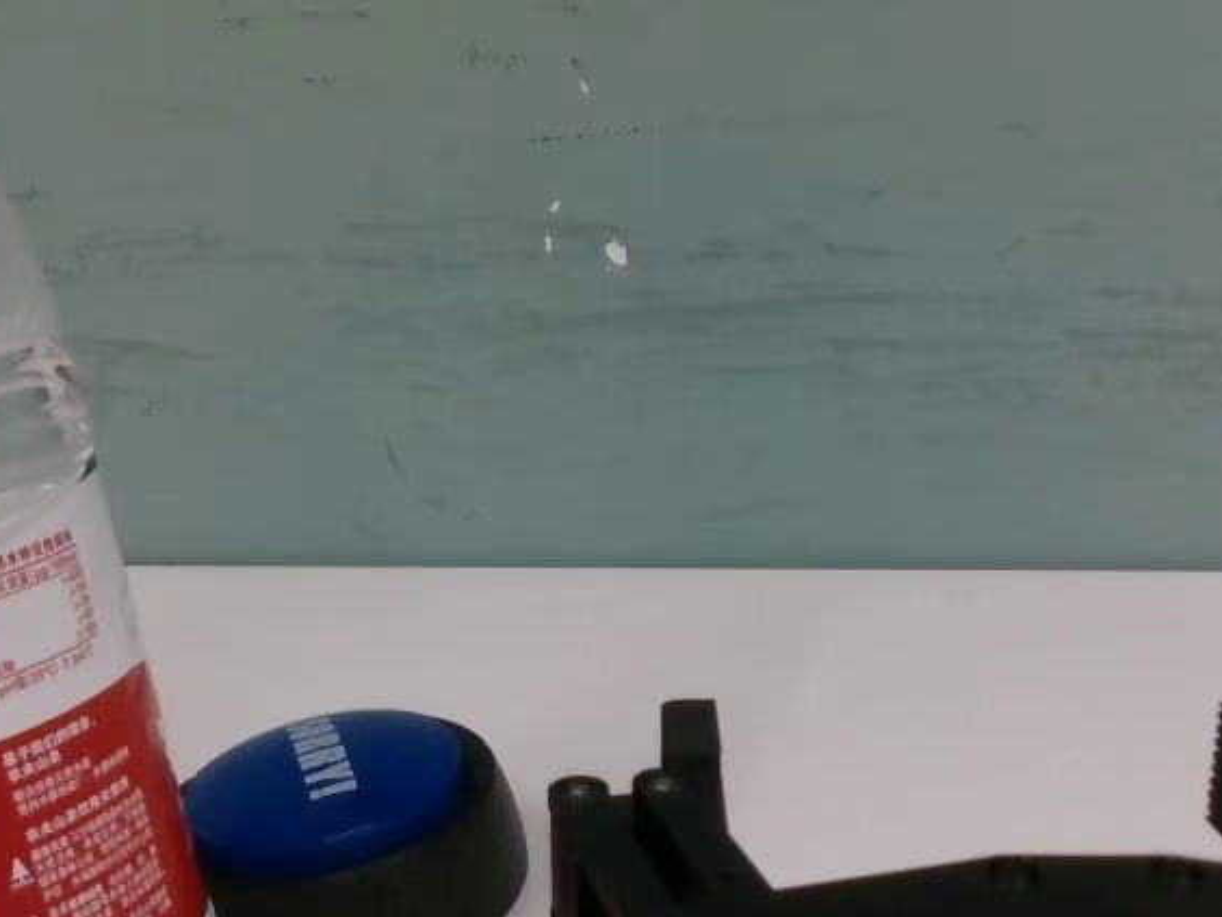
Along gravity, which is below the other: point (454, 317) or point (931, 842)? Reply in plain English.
Point (931, 842) is lower.
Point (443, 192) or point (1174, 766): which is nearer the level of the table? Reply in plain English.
Point (1174, 766) is lower.
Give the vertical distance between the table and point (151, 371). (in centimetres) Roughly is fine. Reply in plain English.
Its height is 8cm.
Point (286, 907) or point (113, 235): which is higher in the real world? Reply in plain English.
It's point (113, 235).
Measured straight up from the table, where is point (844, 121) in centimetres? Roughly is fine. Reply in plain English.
It's 16cm up.
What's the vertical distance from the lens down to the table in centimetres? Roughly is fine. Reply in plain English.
It's 18cm up.
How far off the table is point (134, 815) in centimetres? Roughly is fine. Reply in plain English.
Its height is 7cm.
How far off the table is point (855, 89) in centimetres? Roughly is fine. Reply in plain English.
Its height is 17cm.
